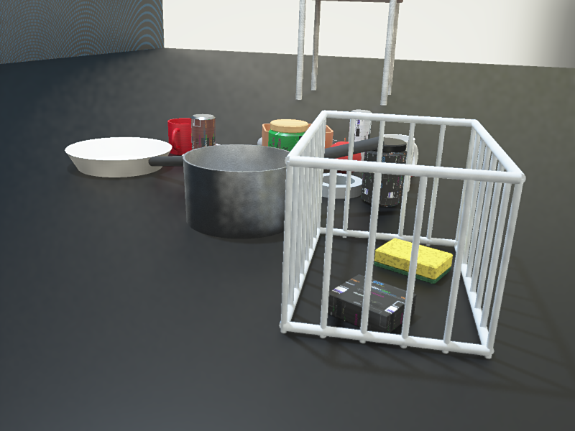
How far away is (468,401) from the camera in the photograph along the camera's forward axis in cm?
54.4

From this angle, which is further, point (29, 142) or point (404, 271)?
point (29, 142)

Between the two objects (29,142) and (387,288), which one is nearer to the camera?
(387,288)

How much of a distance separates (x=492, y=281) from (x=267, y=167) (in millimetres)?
538

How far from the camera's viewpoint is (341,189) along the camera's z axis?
1.136 meters

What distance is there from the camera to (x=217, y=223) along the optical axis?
914 millimetres

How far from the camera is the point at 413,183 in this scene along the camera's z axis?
4.166 ft

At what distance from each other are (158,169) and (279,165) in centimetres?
38.1

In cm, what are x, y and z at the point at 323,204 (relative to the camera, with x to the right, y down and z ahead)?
(7.2, -2.2, 110.5)

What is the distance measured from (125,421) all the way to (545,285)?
1.958 feet

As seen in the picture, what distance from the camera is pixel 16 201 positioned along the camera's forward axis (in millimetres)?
1057

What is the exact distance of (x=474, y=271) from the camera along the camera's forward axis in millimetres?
729

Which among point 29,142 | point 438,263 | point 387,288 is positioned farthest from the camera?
point 29,142

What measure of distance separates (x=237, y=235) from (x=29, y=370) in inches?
16.26

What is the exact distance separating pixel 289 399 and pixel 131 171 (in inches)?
32.48

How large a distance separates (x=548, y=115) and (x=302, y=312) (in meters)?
2.019

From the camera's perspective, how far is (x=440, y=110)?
2333 millimetres

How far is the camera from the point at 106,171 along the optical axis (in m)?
1.219

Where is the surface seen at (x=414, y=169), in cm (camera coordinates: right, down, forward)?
(12.7, -4.7, 55.9)

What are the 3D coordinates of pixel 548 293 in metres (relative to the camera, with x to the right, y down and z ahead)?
(0.361, 0.108, 0.769)

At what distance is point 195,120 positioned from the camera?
1.221 metres

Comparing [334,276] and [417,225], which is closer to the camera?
[417,225]

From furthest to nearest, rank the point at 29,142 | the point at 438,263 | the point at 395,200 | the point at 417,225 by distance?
the point at 29,142 → the point at 395,200 → the point at 438,263 → the point at 417,225
